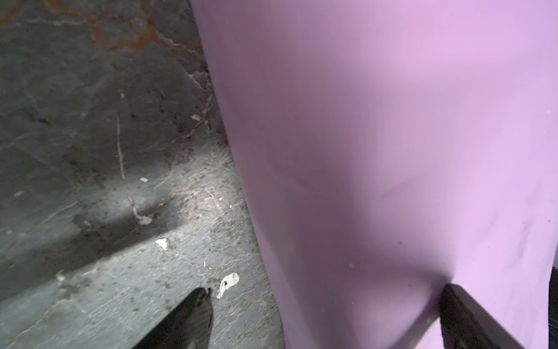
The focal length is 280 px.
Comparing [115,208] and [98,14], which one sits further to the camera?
[115,208]

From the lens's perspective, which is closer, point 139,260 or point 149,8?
point 149,8

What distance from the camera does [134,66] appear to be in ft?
0.32

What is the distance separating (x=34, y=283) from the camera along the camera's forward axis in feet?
0.36

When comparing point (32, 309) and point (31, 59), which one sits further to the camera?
point (32, 309)

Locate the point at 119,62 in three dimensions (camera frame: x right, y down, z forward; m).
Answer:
(-0.048, -0.033, 0.094)

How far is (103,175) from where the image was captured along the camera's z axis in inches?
4.14

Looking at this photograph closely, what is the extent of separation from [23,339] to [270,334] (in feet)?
0.34

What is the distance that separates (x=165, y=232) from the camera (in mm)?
122

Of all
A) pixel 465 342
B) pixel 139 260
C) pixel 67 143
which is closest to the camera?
pixel 465 342

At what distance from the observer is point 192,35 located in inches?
3.89

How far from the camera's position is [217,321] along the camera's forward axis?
15.0 cm

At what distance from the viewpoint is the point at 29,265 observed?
4.21 inches

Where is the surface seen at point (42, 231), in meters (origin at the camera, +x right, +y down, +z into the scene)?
(-0.073, 0.016, 0.105)

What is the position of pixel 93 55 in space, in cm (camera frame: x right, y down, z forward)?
(-5.4, -3.4, 9.1)

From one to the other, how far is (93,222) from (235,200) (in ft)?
0.16

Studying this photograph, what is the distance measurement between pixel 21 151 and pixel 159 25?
5.2cm

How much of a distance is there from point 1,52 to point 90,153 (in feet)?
0.10

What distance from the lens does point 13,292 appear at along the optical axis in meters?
0.11

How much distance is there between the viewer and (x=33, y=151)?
95 millimetres

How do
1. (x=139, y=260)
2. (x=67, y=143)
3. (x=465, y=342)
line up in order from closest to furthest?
(x=465, y=342), (x=67, y=143), (x=139, y=260)
